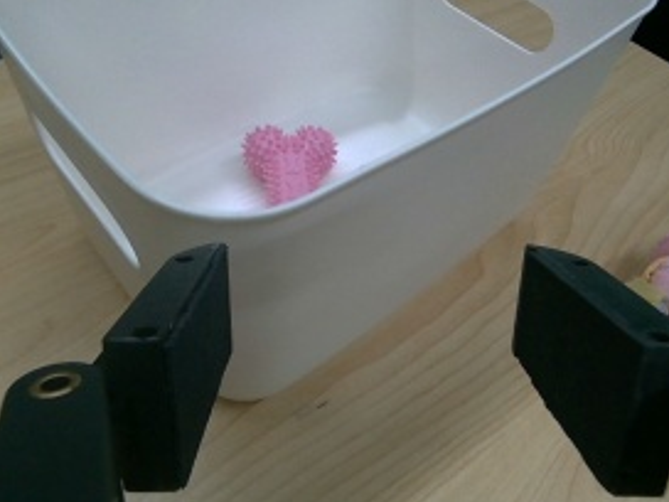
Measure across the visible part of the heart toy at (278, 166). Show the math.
Physical span ≈ 5.3 cm
Edges: (247, 166), (333, 166)
Span in the image = 333 − 247 = 86 px
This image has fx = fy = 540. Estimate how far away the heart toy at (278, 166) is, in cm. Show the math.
Distance = focal length × physical span ÷ span in the image = 540 × 5.3 ÷ 86 = 33.3 cm
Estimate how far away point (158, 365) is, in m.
0.070
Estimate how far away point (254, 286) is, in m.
0.164
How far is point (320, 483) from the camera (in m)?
0.240
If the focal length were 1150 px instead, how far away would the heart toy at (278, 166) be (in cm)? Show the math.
Distance = focal length × physical span ÷ span in the image = 1150 × 5.3 ÷ 86 = 70.9 cm
